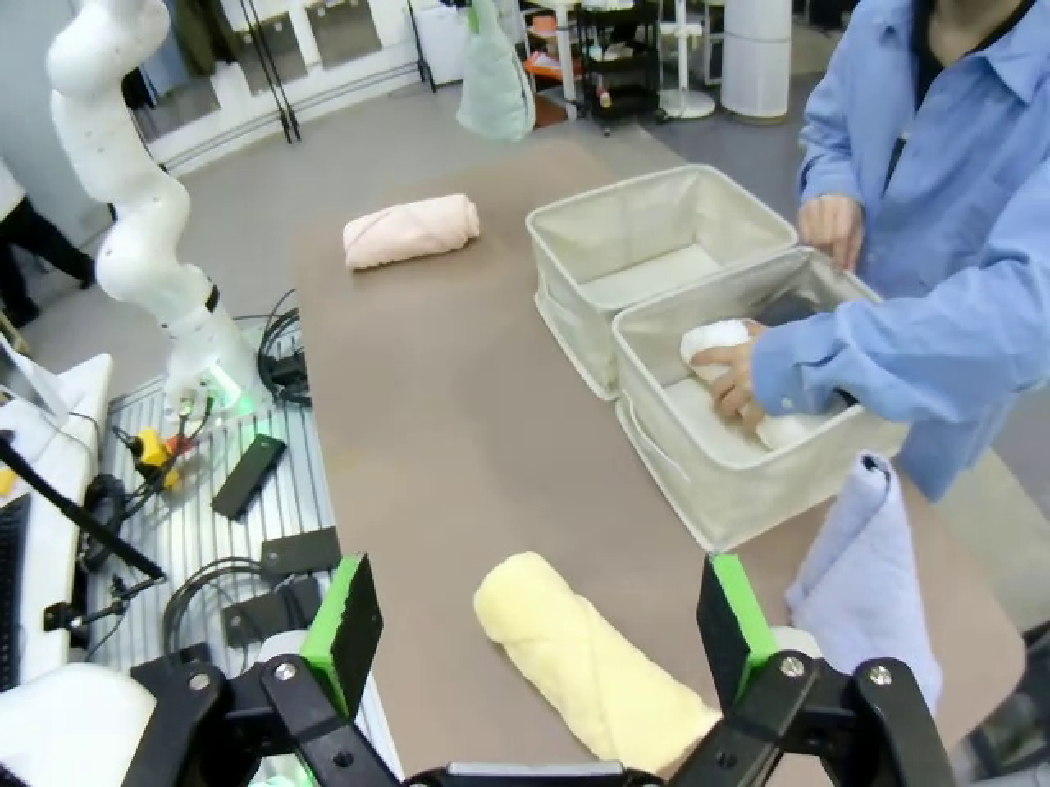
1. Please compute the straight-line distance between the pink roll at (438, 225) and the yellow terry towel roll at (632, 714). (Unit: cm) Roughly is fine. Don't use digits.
Seventy-three centimetres.
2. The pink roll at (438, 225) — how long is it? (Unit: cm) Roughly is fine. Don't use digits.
Twenty-two centimetres.
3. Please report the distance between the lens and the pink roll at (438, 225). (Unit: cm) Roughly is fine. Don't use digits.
Eighty-eight centimetres.
